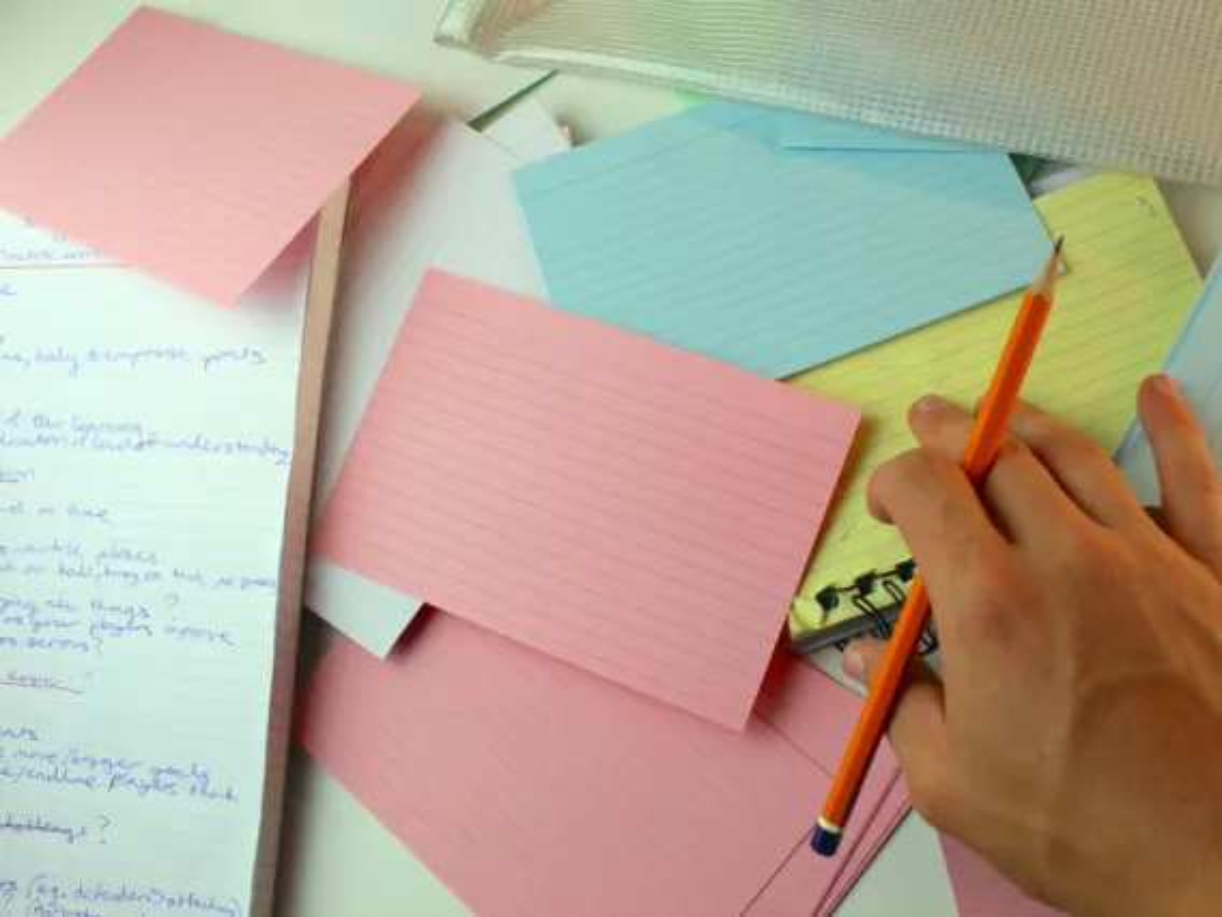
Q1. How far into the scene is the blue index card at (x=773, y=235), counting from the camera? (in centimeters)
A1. 54.0 cm.

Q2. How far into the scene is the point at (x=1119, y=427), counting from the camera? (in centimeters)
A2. 49.7 cm.

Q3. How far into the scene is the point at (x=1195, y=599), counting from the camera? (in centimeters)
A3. 43.8 cm.

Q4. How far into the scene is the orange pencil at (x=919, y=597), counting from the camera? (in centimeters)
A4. 44.9 cm.

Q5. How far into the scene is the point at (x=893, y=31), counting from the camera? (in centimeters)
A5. 55.1 cm.

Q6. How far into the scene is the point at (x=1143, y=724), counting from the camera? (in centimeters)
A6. 42.3 cm.

